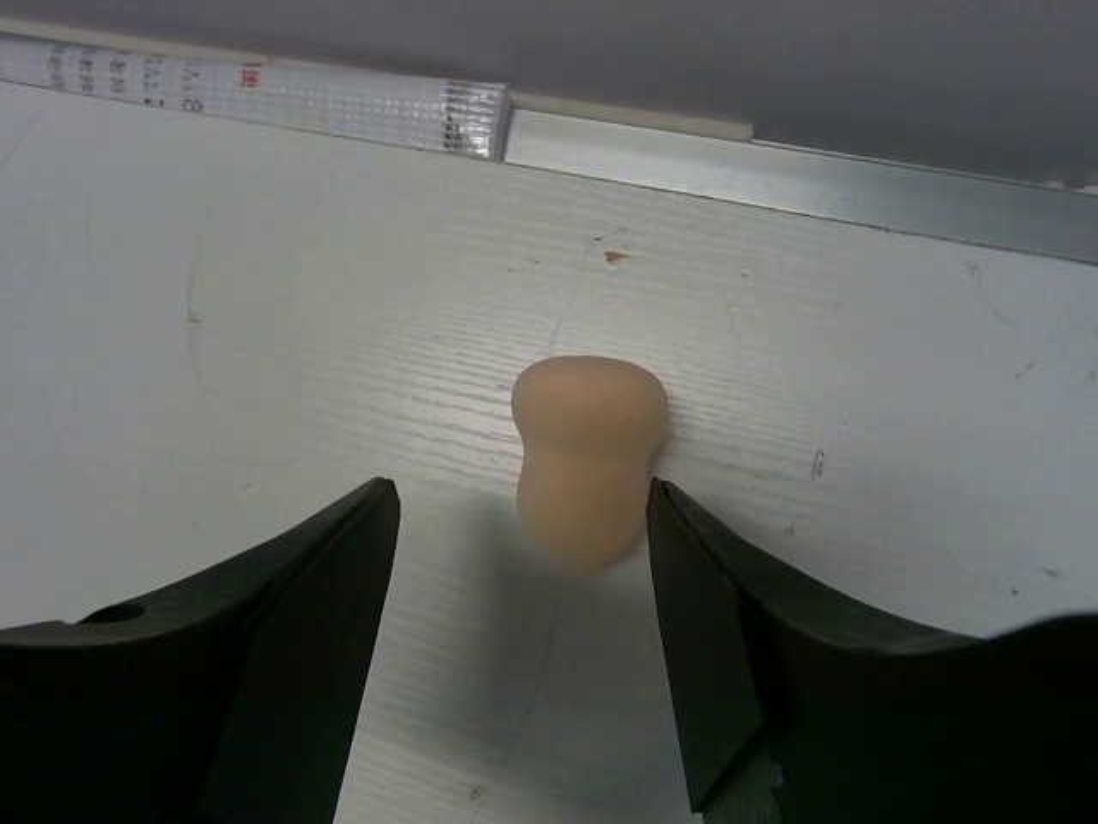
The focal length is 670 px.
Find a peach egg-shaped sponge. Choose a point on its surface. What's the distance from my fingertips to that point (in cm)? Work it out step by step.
Where the fingertips would meet: at (521, 497), depth ≈ 14.9 cm
Peach egg-shaped sponge: at (592, 416), depth ≈ 15.9 cm
Forward = object depth − fingertip depth = 15.9 − 14.9 = 1.0 cm
Right of the fingertips ≈ 1.6 cm
Down from the fingertips ≈ -1.8 cm
Total distance = √(forward² + right² + down²) = √(1.0² + 1.6² + (-1.8)²) = 2.6 cm
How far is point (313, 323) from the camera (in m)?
0.20
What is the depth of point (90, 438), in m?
0.21
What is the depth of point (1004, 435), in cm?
17.4
